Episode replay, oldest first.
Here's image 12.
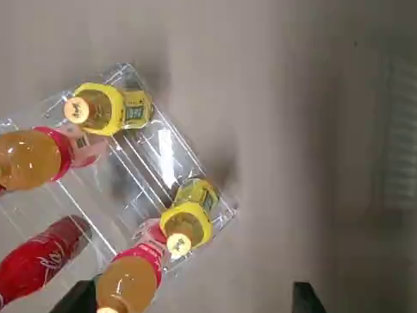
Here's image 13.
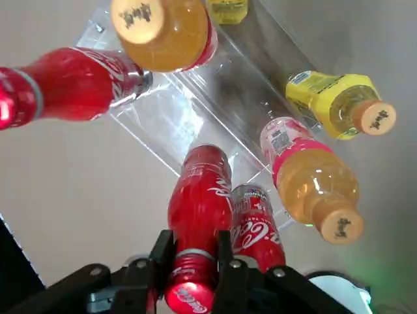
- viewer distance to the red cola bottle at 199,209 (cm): 16
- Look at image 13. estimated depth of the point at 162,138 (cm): 41
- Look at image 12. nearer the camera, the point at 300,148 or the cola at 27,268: cola at 27,268
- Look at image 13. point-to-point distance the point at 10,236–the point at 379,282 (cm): 86
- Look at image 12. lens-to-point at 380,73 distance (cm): 54
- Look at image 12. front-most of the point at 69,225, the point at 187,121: point at 69,225
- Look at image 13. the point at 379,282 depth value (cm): 55
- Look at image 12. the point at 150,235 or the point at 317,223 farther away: point at 317,223
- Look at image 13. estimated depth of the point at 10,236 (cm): 60
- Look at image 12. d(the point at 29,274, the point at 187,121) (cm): 33
